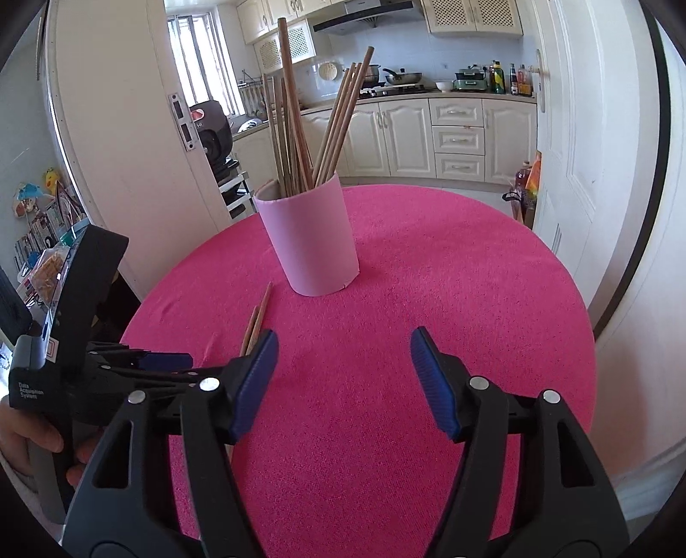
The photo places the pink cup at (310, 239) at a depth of 0.23 m.
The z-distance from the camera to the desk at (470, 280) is 0.24 m.
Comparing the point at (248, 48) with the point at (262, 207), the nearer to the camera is the point at (262, 207).
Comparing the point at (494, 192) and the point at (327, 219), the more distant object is the point at (494, 192).
